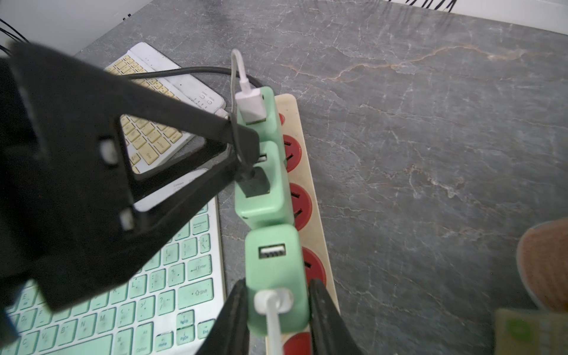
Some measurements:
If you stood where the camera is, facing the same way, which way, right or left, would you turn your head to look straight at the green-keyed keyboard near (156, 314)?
left
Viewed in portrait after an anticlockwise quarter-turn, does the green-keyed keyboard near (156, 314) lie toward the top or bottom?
bottom
